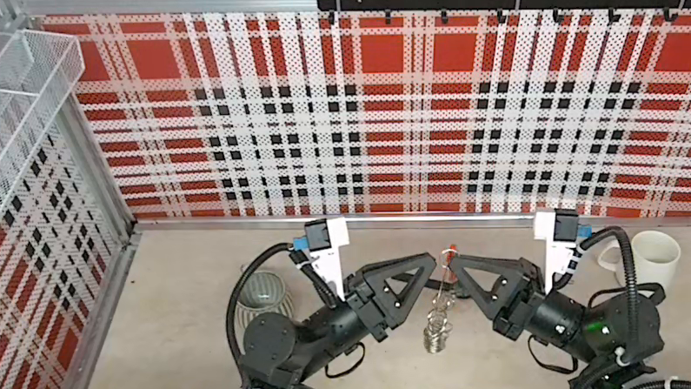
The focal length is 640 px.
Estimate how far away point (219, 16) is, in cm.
97.0
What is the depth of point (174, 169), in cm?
120.3
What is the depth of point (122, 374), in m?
1.04
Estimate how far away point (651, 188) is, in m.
1.24
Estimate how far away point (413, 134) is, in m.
1.16
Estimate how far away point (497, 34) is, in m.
1.00
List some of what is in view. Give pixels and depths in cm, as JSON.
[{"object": "white wire mesh basket", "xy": [24, 92], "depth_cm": 82.2}]
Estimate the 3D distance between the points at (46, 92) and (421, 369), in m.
0.66
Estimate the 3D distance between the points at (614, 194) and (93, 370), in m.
1.01
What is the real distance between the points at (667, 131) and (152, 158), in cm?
94.1
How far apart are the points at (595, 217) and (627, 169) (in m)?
0.11
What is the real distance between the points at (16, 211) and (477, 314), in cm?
71.8
